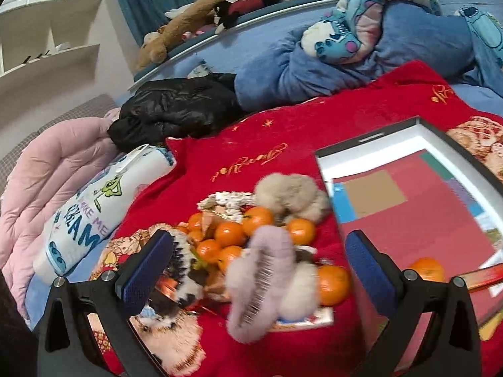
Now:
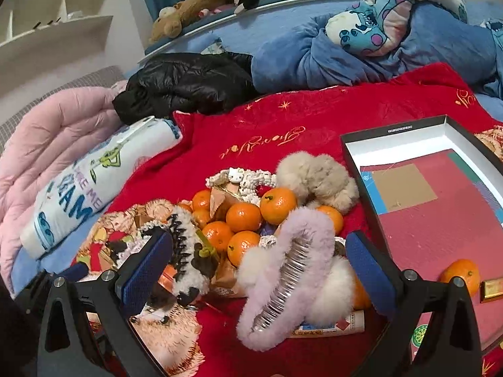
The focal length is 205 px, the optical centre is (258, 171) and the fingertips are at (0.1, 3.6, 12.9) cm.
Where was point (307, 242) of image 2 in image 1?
[270, 252]
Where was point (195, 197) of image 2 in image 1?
[191, 219]
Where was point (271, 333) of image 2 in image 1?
[254, 327]
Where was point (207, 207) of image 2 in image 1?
[200, 227]
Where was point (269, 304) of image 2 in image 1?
[250, 304]
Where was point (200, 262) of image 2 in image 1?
[195, 274]
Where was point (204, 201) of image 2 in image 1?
[198, 222]
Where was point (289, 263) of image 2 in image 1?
[261, 270]
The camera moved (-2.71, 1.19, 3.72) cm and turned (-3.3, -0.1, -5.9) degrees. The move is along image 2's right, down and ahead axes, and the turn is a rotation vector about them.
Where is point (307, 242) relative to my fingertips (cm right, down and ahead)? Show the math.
Same point in image 1: (270, 252)
Lens distortion: small
Corrected for the turn = (270, 252) rotated by (3.3, 0.1, 5.9) degrees = (262, 239)
Disparity in x = 262 − 307 = -45 px
Pixels from centre = 262 − 258 = 4 px
Depth = (focal length × move right − pixels from centre × move ahead) ÷ disparity = (205 × (-2.71) − 4 × 3.72) ÷ (-45) = (-555.55 − 14.88) ÷ (-45) = -570.43 ÷ (-45) = 12.7 cm
Right of the camera ≈ 3.2 cm
Down from the camera ≈ 4.7 cm
From the fingertips = (right, down, depth) − fingertips = (3.2, 4.7, 12.7) − (0.1, 3.6, 12.9) = (3.1, 1.1, -0.2) cm
If I closed now, would that point be between the fingertips? maybe
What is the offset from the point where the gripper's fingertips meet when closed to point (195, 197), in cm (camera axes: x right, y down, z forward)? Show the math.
Same point in image 1: (191, 219)
Lens distortion: small
Corrected for the turn = (191, 219) rotated by (3.3, 0.1, 5.9) degrees = (188, 200)
Disparity in x = 188 − 195 = -7 px, too small to triangulate
Estimated depth ≈ 29.0 cm
Right of the camera ≈ -9.2 cm
Down from the camera ≈ 3.8 cm
From the fingertips = (right, down, depth) − fingertips = (-9.2, 3.8, 29.0) − (0.1, 3.6, 12.9) = (-9.3, 0.2, 16.1) cm
If I closed now, would that point be between the fingertips? no
